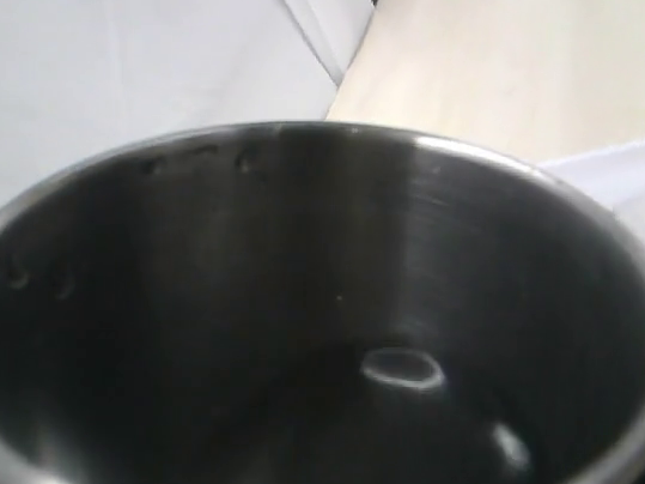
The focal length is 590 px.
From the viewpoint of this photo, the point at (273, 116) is 64.6cm away.
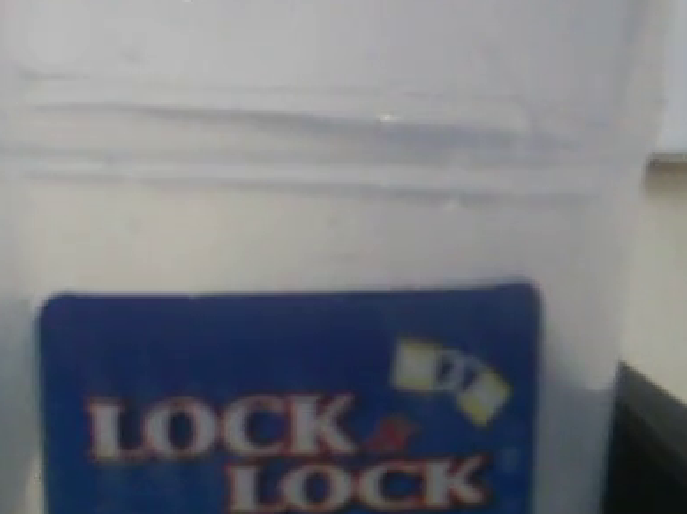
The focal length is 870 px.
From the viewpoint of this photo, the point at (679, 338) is 20.6cm away.
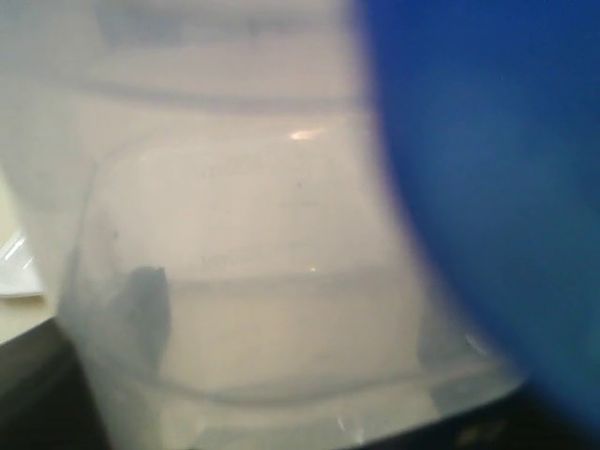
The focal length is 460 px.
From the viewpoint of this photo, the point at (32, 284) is 26.7cm away.
